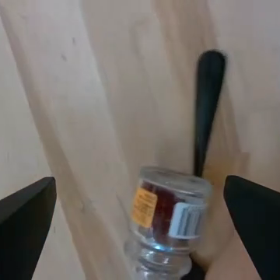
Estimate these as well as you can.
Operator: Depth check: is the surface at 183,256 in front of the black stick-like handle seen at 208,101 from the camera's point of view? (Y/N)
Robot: Y.
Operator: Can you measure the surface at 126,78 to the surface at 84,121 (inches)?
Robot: About 1.5 inches.
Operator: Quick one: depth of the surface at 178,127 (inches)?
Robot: About 6.6 inches.
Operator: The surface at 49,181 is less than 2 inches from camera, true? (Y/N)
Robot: N.
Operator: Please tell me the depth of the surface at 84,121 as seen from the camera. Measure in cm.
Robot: About 15.5 centimetres.
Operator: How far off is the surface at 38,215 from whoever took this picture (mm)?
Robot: About 86 millimetres.
